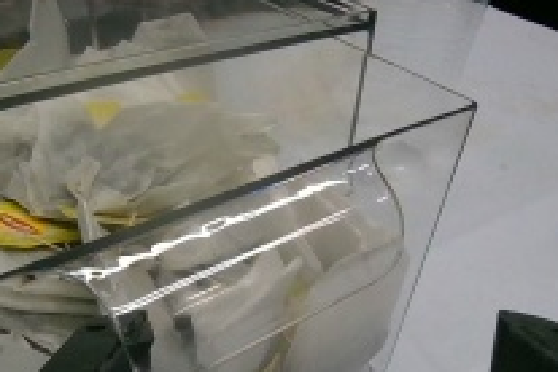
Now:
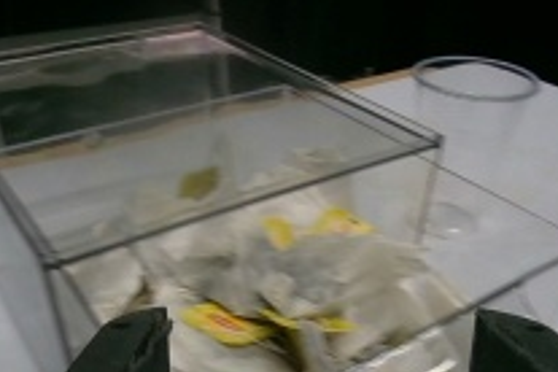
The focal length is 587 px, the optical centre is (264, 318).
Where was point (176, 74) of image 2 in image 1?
out of view
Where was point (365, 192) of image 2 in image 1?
[264, 92]
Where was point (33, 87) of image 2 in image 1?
out of view
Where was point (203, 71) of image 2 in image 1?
out of view
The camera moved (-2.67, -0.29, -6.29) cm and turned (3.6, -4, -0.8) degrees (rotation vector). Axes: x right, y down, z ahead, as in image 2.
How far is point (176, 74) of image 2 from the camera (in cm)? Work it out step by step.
In image 1: out of view, so can't triangulate
Depth ≈ 32.9 cm
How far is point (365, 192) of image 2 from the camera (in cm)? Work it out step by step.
In image 1: (264, 92)
Lens distortion: small
With the camera's turn undone = (264, 92) rotated by (-3.6, 4, 0.8) degrees = (307, 133)
Disparity in y = 133 − 192 = -59 px
Pixels from centre = 133 − 318 = -185 px
Depth = (focal length × move down − pixels from centre × move ahead) / disparity = (587 × (-0.29) − (-185) × (-6.29)) / (-59) = (-170.23 − 1163.65) / (-59) = -1333.88 / (-59) = 22.6 cm
